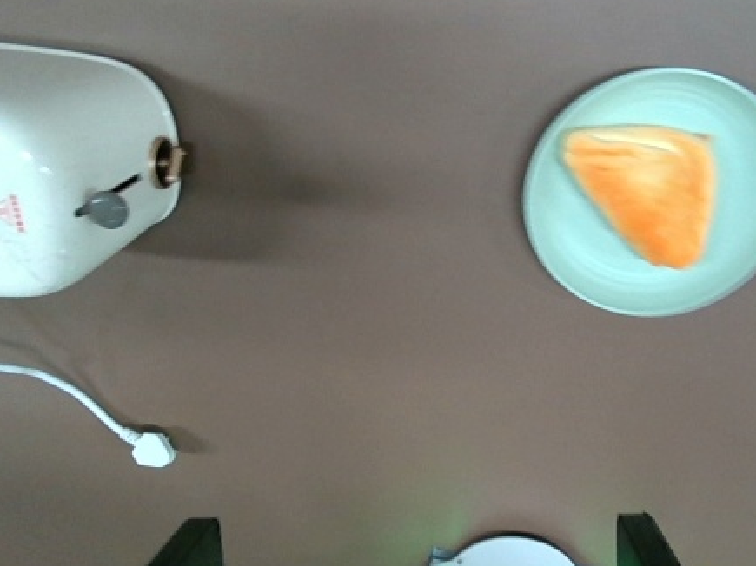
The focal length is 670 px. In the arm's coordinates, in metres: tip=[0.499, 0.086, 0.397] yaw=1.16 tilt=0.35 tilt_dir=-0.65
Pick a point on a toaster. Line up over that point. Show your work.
Toaster: pixel (26, 157)
Where the gripper would land: (499, 116)
Gap right in the picture ≈ -0.263 m
Gap up in the picture ≈ 0.016 m, after correcting for the viewing angle (in raw pixels, the point is below the landing spot)
Picture right, in the arm's axes = (cos(yaw), sin(yaw)) = (cos(1.16), sin(1.16)) = (0.399, 0.917)
Picture up, in the arm's axes = (-sin(yaw), cos(yaw)) = (-0.917, 0.399)
Move = gap right · picture right + gap up · picture up = -0.263 · (0.399, 0.917) + 0.016 · (-0.917, 0.399) = (-0.120, -0.235) m
Target = tip + move = (0.499, 0.086) + (-0.120, -0.235) = (0.379, -0.149) m
Distance to move = √((-0.120)² + (-0.235)²) = 0.264 m
Lined up before moving (within 0.02 m)? 0.264 ≥ 0.02, so no
